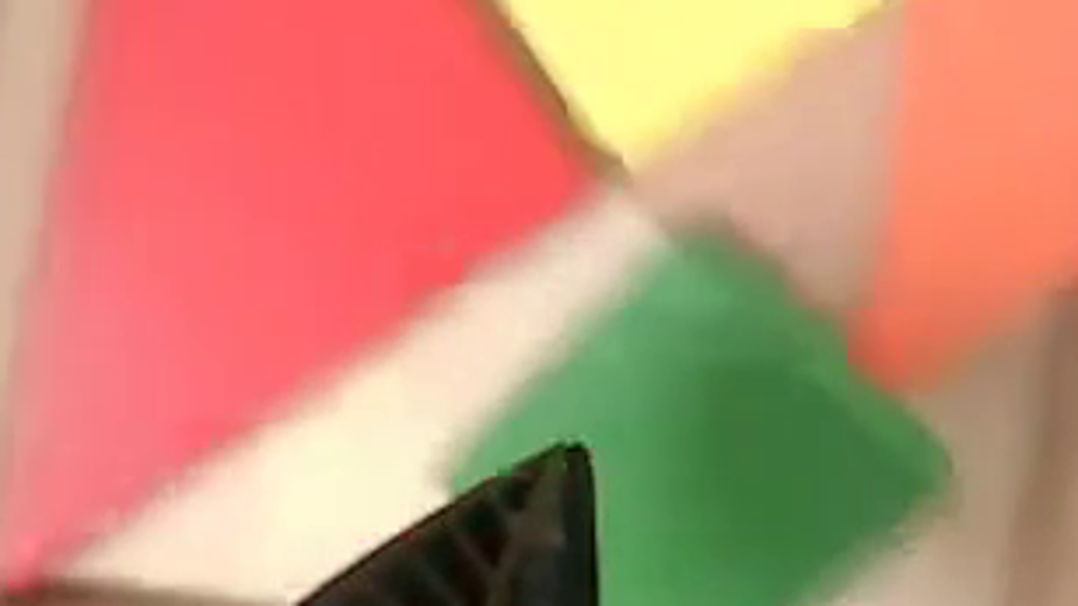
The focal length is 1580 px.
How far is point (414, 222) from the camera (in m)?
0.160
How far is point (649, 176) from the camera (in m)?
0.162
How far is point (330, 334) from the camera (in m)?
0.160
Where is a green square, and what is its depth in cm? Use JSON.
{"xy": [726, 450], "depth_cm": 15.7}
